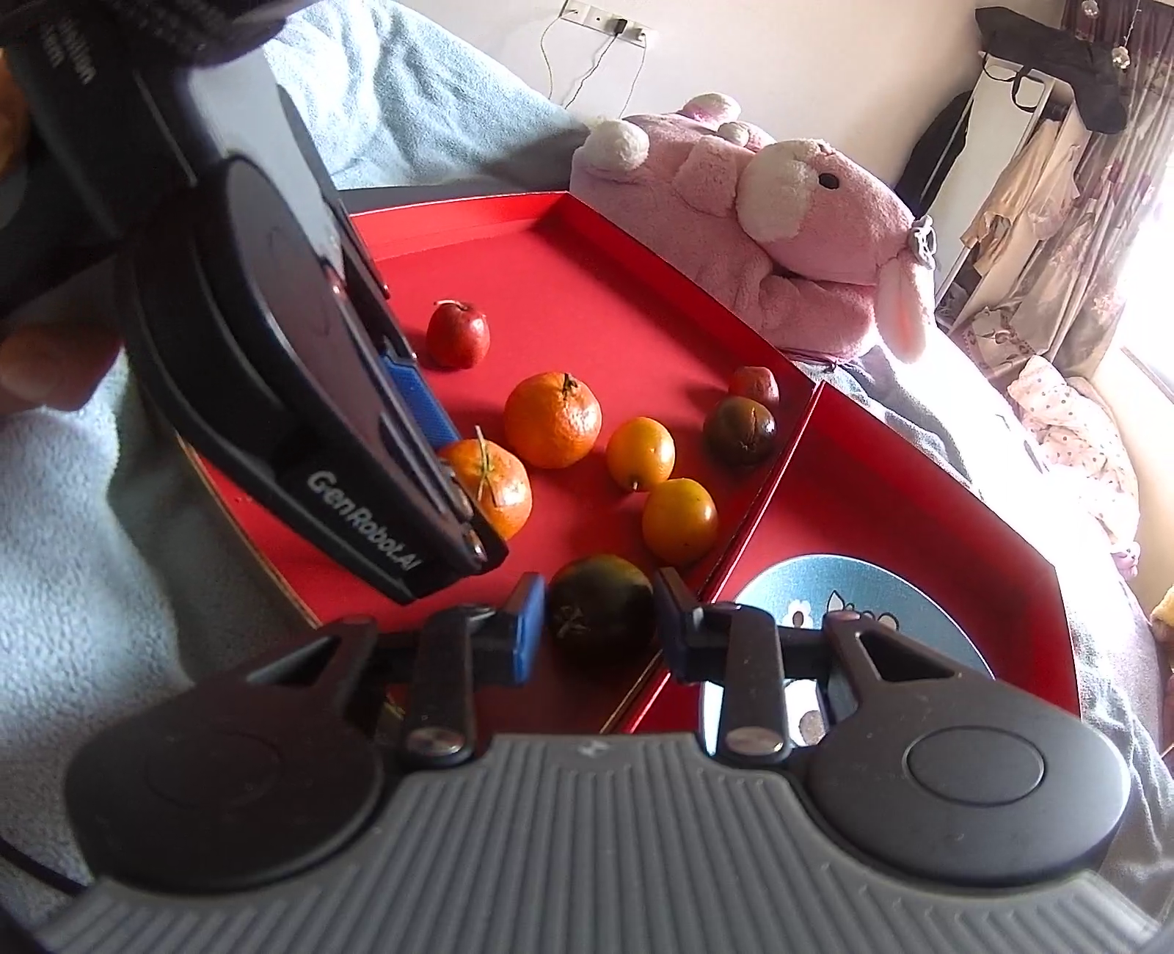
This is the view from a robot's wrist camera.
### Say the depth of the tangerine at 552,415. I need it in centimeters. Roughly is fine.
About 21 cm

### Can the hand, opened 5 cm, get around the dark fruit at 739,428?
Yes

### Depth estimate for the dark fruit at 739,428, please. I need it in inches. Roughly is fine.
About 11 in

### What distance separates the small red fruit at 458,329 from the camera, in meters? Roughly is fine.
About 0.23 m

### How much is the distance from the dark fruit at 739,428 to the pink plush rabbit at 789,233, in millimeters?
About 260 mm

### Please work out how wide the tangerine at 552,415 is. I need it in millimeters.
About 40 mm

